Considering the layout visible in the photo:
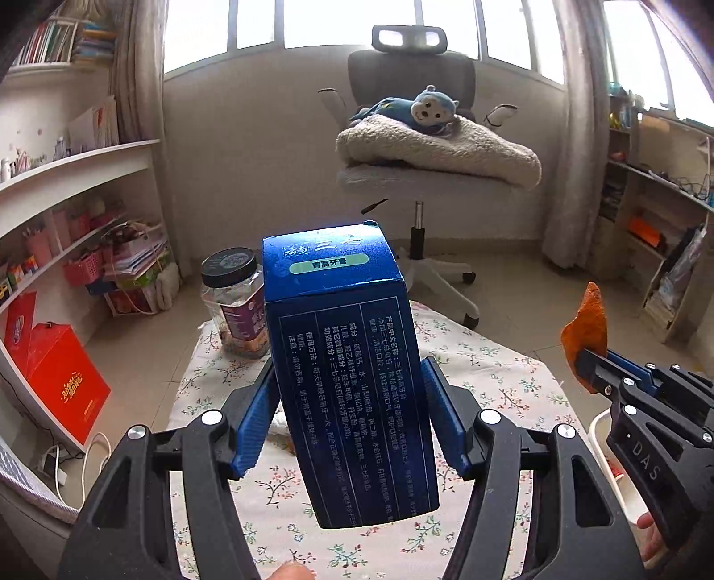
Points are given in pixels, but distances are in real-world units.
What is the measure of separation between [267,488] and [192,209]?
130.0 centimetres

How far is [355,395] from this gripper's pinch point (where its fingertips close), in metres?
0.03

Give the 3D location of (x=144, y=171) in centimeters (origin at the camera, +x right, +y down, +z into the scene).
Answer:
(-95.1, -57.0, 90.2)

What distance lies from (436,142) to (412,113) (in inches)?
4.75

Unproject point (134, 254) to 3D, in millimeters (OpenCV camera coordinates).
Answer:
(-884, -167, 858)

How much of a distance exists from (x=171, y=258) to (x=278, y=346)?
4.319ft

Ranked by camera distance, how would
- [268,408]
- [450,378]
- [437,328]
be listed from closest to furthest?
[268,408] < [450,378] < [437,328]

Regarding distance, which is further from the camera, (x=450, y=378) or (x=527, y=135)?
(x=527, y=135)

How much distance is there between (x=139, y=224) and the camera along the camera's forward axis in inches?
35.44

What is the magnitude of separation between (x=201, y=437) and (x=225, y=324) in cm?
38.2

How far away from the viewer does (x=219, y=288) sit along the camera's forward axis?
375 mm

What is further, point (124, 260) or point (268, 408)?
point (124, 260)

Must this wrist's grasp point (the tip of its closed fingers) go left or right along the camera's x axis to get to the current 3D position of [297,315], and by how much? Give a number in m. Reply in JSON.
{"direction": "left", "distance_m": 0.020}

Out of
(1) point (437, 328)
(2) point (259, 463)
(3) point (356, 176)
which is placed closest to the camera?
(2) point (259, 463)

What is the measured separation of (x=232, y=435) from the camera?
7.1 centimetres

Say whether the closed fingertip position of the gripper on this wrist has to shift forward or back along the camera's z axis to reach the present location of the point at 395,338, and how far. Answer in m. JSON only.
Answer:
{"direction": "back", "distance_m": 0.026}

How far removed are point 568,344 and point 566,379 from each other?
0.78 metres

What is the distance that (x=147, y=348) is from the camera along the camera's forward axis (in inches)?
32.90

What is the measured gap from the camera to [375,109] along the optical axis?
701mm

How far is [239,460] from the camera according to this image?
0.211 ft

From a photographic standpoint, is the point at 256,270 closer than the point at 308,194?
Yes

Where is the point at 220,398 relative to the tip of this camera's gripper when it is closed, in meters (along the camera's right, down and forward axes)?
(-0.202, 0.124, 0.240)

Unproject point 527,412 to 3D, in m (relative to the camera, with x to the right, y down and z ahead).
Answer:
(0.259, 0.173, 0.318)

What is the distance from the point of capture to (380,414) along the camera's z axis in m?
0.10

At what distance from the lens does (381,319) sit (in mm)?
104

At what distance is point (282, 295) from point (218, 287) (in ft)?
1.04

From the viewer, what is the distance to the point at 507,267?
126.8 cm
